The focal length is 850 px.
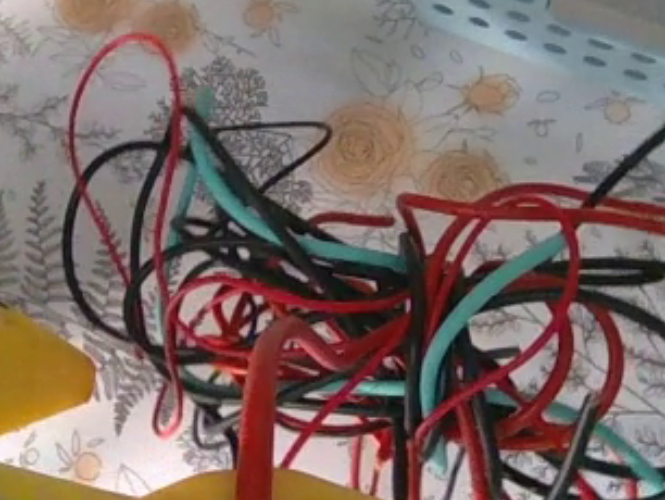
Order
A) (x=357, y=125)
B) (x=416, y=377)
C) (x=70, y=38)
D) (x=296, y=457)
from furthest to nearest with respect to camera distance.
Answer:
(x=70, y=38), (x=357, y=125), (x=296, y=457), (x=416, y=377)

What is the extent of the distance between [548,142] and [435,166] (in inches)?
1.71

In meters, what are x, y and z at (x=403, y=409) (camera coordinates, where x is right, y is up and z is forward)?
(0.020, -0.047, 0.260)

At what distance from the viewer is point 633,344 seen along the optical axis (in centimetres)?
31.4

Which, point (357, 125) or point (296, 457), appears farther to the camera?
point (357, 125)

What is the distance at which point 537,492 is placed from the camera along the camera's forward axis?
0.986 ft

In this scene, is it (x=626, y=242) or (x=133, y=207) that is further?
(x=133, y=207)

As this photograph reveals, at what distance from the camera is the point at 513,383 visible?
0.929ft

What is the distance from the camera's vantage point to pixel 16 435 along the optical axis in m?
0.334

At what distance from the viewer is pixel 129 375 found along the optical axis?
1.097ft

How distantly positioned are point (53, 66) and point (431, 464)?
23.5 centimetres

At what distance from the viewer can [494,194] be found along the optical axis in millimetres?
328

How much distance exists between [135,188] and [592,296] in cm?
18.3

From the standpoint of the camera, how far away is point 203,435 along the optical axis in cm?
32.5

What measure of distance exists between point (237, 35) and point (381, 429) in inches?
6.96

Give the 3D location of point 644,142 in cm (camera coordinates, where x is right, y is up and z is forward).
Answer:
(11.6, 4.1, 33.0)

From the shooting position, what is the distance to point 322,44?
0.357 m
